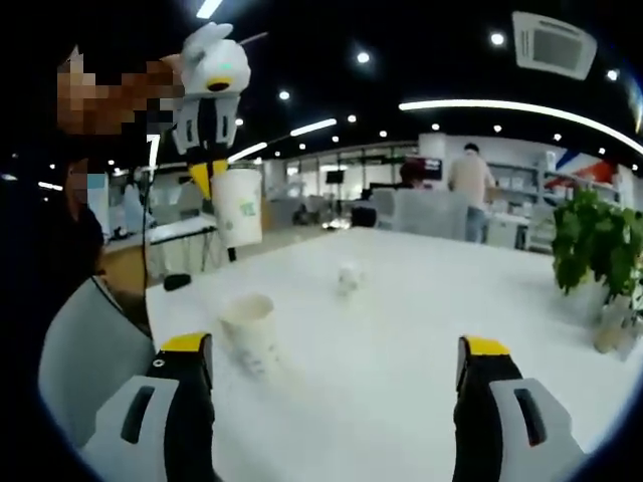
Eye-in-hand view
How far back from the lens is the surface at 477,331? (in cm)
Its depth is about 30.2 cm.
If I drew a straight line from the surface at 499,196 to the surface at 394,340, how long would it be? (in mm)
~4915 mm
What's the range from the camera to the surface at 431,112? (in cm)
Its depth is about 366.4 cm.
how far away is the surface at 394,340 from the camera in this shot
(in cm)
About 31.8 cm from the camera.
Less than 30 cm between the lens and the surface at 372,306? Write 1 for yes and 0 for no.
0
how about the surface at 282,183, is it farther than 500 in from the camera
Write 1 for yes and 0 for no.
0
